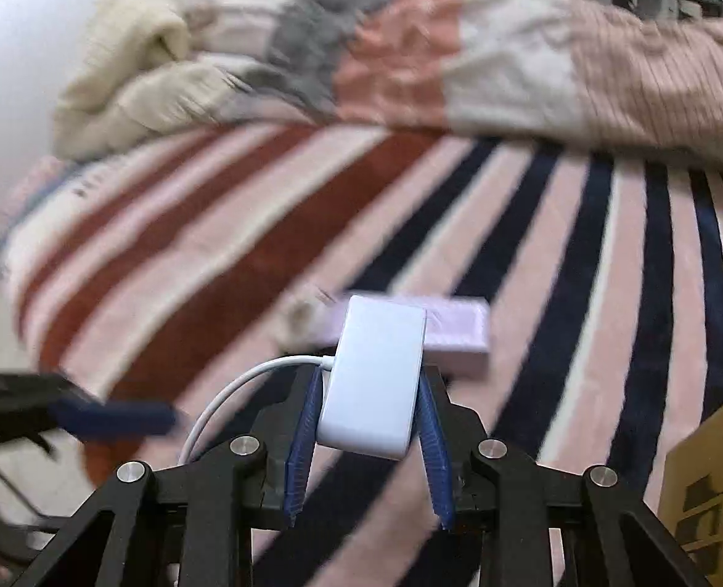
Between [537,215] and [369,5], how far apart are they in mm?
451

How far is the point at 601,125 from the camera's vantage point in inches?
12.96

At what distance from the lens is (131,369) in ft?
0.82

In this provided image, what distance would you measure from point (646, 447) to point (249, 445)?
0.22 metres

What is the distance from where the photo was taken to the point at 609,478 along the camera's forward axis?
0.06 m

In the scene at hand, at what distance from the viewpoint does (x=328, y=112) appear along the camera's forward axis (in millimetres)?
479

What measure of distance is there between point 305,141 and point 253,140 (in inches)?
3.24

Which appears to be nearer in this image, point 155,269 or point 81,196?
point 155,269

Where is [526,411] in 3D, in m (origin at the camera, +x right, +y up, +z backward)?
(0.096, -0.070, -0.200)

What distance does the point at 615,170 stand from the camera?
0.35 meters

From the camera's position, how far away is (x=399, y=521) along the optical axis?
0.17 metres

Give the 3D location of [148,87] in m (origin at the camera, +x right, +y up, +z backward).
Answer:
(-0.354, 0.338, -0.491)

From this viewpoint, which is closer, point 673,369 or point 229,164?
point 673,369

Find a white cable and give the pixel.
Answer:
(269,364)

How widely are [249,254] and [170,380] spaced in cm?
12.9

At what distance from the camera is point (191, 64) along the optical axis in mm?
515

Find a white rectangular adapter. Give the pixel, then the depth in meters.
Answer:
(374, 377), 0.111 meters

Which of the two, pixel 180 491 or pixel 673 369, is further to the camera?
pixel 673 369

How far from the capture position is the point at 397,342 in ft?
0.38
